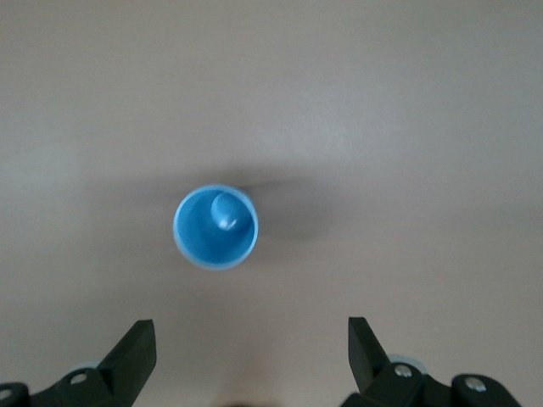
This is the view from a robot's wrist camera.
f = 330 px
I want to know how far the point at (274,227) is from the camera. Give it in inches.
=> I'd say 16.8in.
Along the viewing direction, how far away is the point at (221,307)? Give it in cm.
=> 44.4cm from the camera.
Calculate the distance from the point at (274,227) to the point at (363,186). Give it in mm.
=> roughly 124mm
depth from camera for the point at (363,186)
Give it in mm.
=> Around 414mm.
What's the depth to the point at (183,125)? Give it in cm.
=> About 40.8cm.
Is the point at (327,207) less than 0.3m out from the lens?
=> no
